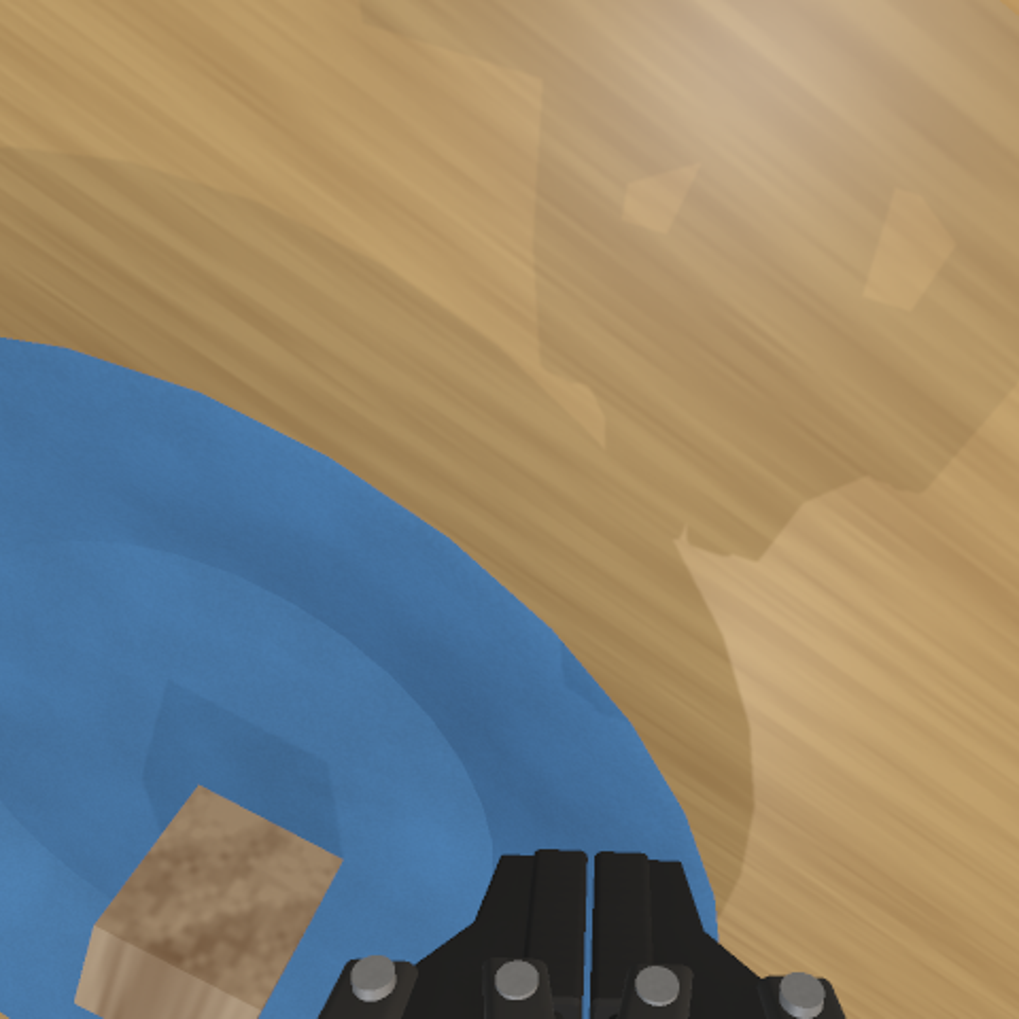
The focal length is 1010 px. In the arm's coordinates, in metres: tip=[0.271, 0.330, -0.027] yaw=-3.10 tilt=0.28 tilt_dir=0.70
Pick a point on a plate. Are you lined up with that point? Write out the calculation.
Plate: pixel (221, 661)
Where the gripper would land: (628, 776)
Offset right in the picture: about -0.077 m
Offset up in the picture: about -0.010 m (measured in the arm's xy plane; from this camera angle, the point appears above the landing spot)
Picture right, in the arm's axes = (cos(yaw), sin(yaw)) = (cos(-3.10), sin(-3.10)) = (-0.999, -0.042)
Picture up, in the arm's axes = (-sin(yaw), cos(yaw)) = (0.042, -0.999)
Move = offset right * picture right + offset up * picture up = -0.077 * (-0.999, -0.042) + (-0.010) * (0.042, -0.999) = (0.077, 0.013) m
New position = tip + move = (0.271, 0.330) + (0.077, 0.013) = (0.348, 0.343) m
Length of the move = sqrt(0.077^2 + 0.013^2) = 0.078 m
Lined up (within 0.02 m)? 0.078 >= 0.02, so no
